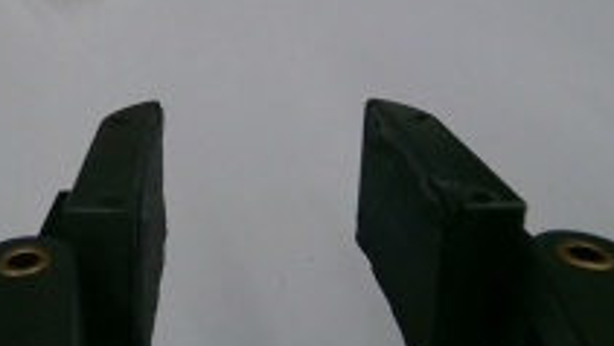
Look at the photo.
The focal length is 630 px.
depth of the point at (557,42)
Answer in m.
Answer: About 0.310 metres.
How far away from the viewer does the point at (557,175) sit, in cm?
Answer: About 26.2 centimetres.
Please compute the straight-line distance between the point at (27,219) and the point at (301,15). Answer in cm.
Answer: About 15.0 centimetres.
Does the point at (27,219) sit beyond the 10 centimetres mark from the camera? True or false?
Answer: True.
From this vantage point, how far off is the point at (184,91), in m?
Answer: About 0.246 metres.
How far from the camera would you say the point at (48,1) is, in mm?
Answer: About 258 millimetres.
